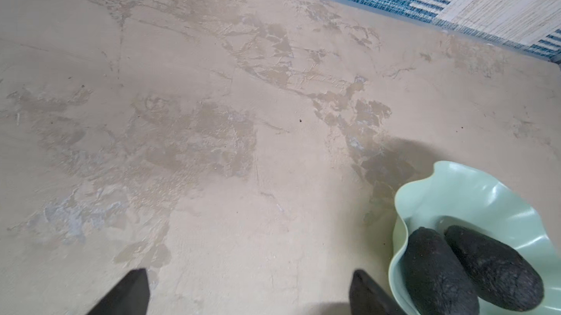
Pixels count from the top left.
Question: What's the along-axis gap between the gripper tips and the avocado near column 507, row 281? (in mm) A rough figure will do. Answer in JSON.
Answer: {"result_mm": 113}

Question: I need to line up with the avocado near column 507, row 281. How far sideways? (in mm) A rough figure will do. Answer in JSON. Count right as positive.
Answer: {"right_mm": 271}

